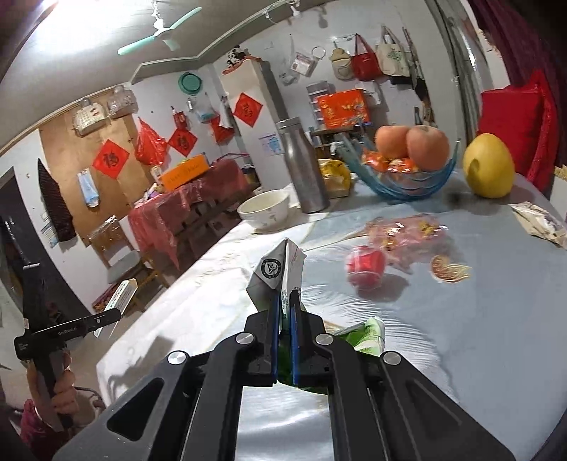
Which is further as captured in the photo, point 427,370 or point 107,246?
point 107,246

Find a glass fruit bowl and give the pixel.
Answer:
[411,181]

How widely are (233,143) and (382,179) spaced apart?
9.403 ft

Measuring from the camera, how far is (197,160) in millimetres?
1504

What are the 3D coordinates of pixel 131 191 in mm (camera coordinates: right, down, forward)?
(-1613, -518, 1830)

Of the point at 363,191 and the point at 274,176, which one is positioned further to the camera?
the point at 274,176

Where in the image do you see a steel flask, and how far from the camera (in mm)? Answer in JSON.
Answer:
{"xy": [304, 166], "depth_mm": 424}

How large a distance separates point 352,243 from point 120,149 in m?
2.457

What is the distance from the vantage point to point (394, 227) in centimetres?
25.7

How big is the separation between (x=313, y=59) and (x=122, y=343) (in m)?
2.650

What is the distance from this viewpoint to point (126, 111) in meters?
1.567

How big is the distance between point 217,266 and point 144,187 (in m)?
2.183

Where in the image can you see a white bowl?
(264, 209)

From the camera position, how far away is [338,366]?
6.0cm

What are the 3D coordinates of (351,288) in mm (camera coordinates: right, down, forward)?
(79, 56, 246)

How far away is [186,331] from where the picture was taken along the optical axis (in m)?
0.270

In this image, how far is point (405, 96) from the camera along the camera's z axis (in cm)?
154.7

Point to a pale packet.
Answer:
(538, 223)

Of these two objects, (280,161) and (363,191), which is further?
(280,161)

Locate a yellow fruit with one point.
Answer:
[488, 166]

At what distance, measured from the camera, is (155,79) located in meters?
1.758

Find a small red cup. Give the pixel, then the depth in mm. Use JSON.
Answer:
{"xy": [365, 267], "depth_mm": 221}

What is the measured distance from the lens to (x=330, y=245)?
333mm
